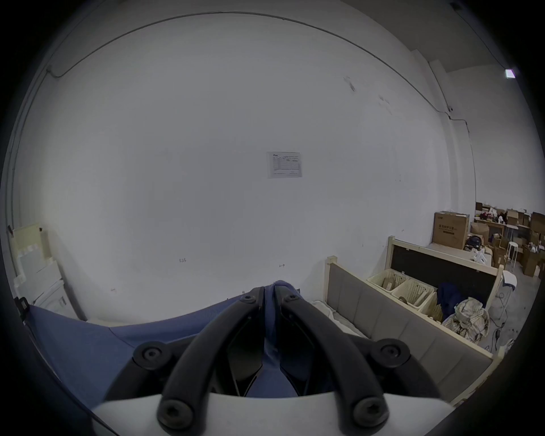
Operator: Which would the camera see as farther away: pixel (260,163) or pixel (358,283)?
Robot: pixel (260,163)
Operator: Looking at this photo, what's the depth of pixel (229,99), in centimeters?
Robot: 79.7 centimeters
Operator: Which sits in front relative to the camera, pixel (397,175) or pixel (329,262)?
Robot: pixel (329,262)
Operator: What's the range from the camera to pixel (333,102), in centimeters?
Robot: 99.6 centimeters
